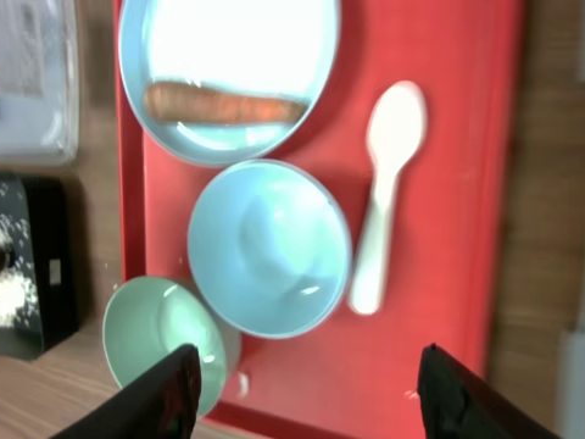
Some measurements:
How far away does the spot at pixel (521,115) sit from the point where this was shot in mm?
237 millimetres from the camera.
What's the straight distance from the spot at pixel (521,115) over to the spot at pixel (405,81) in mm?
Roughly 75 millimetres in a straight line.
Is the spot at pixel (170,146) more remote from the camera than the spot at pixel (405,81)? Yes or no?
yes
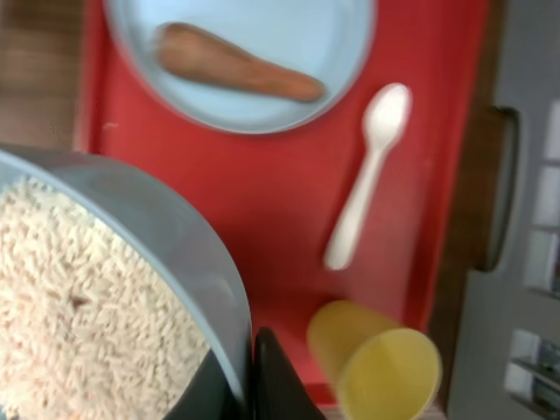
How far away does the spot at pixel (435,153) sit from the point where this was shot in mm?
342 millimetres from the camera.
What's the straight distance from the spot at pixel (413,102) over to the spot at pixel (550,189) in mm?
Roughly 128 millimetres in a straight line.
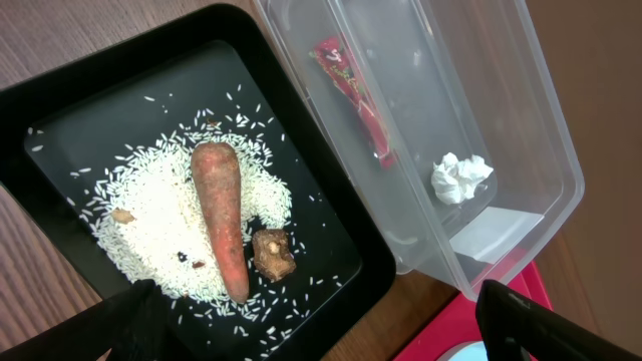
How far away does the spot at pixel (580,303) sit from the point where this was shot in mm?
489 millimetres from the camera.
What's the straight distance from the spot at pixel (167,166) over to the spot at pixel (580,303) in mm?
Roughly 598 millimetres in a straight line.
